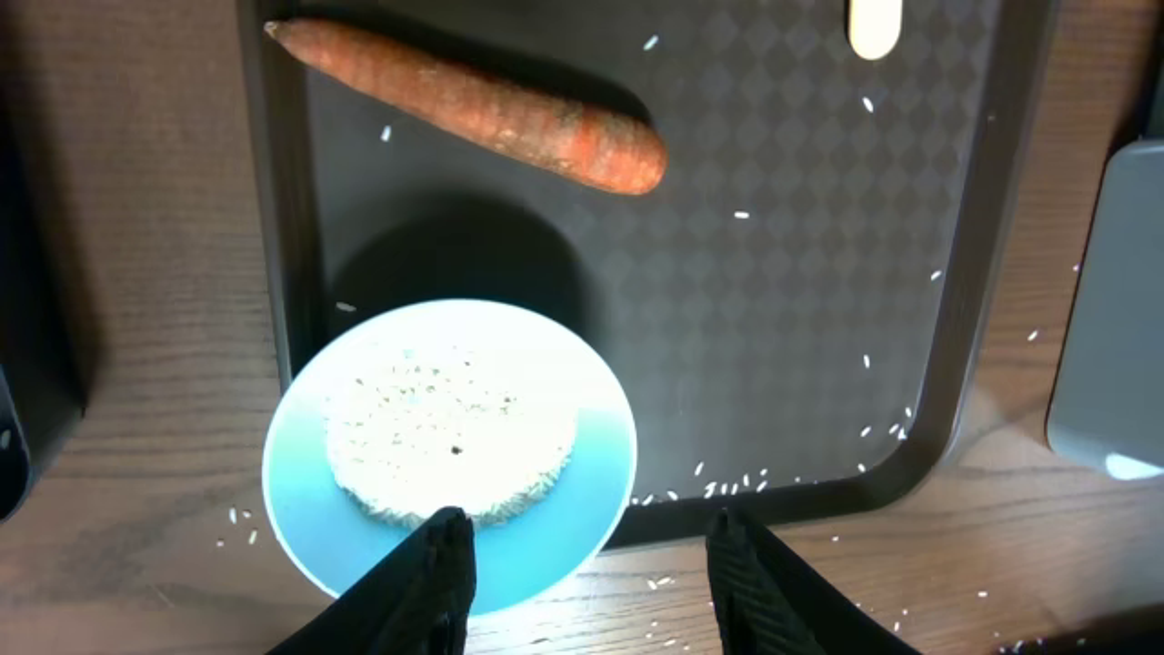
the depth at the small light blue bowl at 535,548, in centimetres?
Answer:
That's 22.9cm.
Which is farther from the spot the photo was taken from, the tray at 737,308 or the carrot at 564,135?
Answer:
The farther one is the tray.
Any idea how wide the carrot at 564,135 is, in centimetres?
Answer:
2.1cm, roughly.
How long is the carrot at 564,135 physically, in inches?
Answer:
Roughly 5.0in at its longest.
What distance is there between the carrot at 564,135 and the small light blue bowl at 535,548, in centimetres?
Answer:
Looks like 15.3cm.
